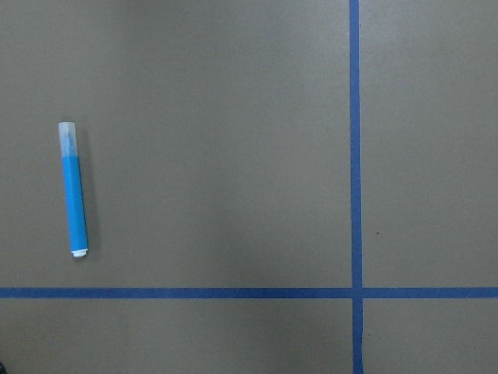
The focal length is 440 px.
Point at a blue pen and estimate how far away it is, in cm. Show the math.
Pixel: (78, 241)
Endpoints: (65, 122), (80, 256)
Size in pixels = √((80 − 65)² + (256 − 122)²) = 135 px
True size ≈ 13.3 cm
Depth = focal length × true size / size in pixels = 440 × 13.3 / 135 = 43.3 cm
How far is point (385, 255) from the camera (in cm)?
42.6
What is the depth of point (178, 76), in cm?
45.1
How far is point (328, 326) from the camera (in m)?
0.418
